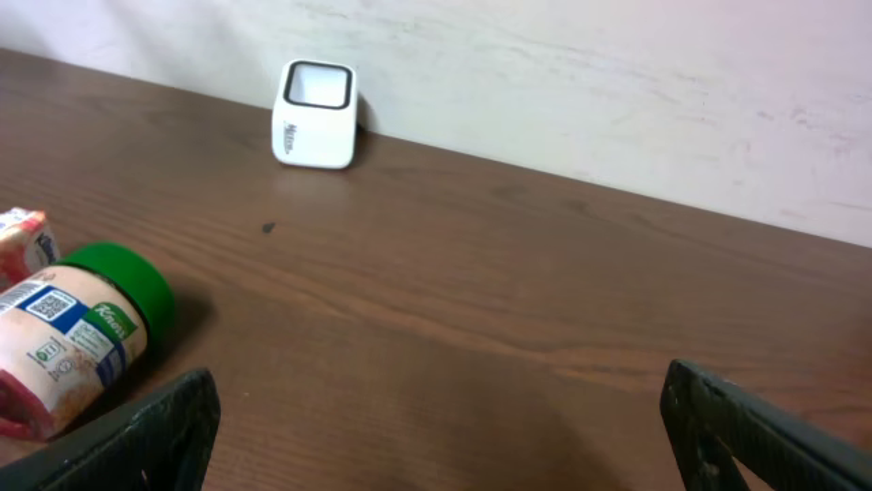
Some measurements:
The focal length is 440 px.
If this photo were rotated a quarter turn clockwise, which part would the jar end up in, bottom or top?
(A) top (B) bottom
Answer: A
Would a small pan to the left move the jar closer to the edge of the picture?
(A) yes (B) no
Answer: B
